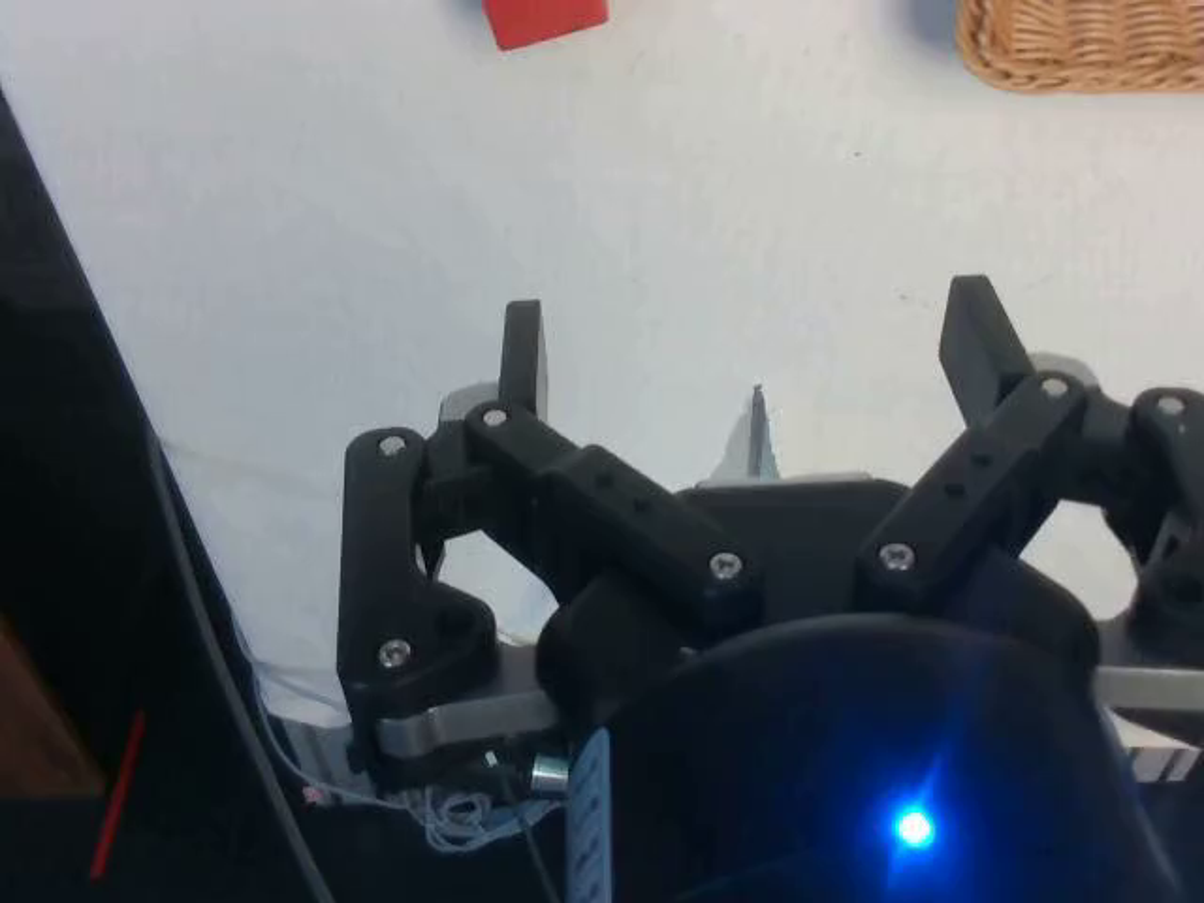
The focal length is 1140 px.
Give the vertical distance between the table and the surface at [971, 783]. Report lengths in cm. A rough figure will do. 48 centimeters
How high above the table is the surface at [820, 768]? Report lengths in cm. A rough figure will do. 47 centimeters
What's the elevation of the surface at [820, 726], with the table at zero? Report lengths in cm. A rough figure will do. 47 centimeters
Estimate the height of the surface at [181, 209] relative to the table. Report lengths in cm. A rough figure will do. 0 centimeters
